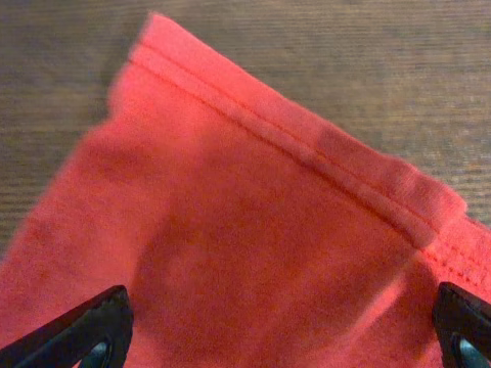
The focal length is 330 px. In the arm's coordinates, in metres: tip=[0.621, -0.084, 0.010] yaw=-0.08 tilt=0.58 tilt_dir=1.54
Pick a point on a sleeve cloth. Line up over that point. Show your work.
Sleeve cloth: at (244, 235)
Spot straight below the gripper: (283, 295)
Error right in the image ≈ -0.013 m
Error up in the image ≈ 0.019 m
Image right, in the arm's axes = (cos(yaw), sin(yaw)) = (cos(-0.08), sin(-0.08)) = (0.997, -0.080)
Image up, in the arm's axes = (-sin(yaw), cos(yaw)) = (0.080, 0.997)
Move = error right × image right + error up × image up = -0.013 × (0.997, -0.080) + 0.019 × (0.080, 0.997) = (-0.011, 0.020) m
Goal = tip + move = (0.621, -0.084) + (-0.011, 0.020) = (0.610, -0.064) m
Distance to move = √((-0.011)² + 0.020²) = 0.023 m
Lined up already (within 0.02 m)? 0.023 ≥ 0.02, so no
